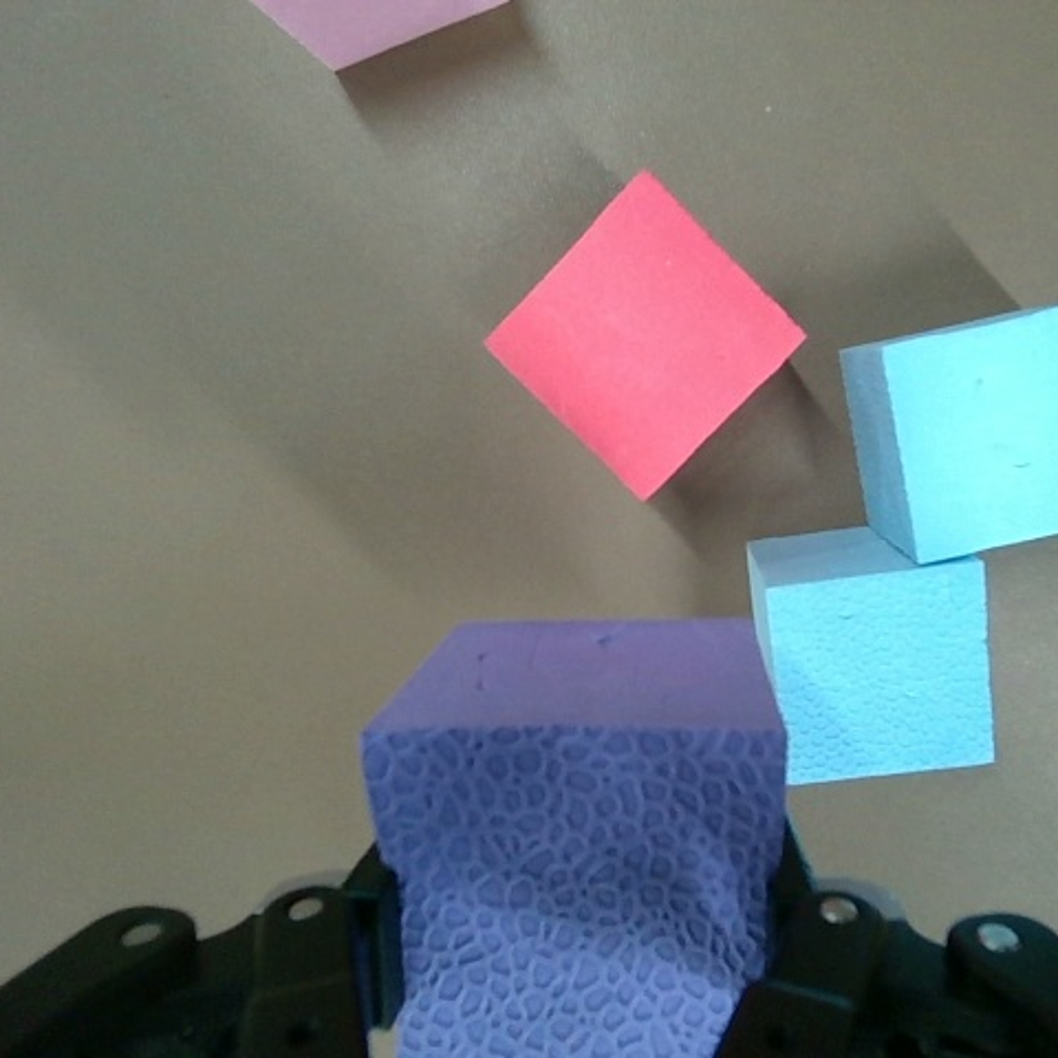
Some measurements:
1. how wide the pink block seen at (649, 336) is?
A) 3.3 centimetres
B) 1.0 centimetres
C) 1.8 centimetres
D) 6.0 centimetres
D)
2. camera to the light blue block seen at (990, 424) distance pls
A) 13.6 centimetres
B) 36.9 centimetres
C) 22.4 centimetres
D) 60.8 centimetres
C)
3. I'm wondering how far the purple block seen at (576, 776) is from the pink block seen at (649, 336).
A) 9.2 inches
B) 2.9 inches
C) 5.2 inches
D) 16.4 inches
C)
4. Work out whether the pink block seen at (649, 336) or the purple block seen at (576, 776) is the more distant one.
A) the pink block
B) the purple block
A)
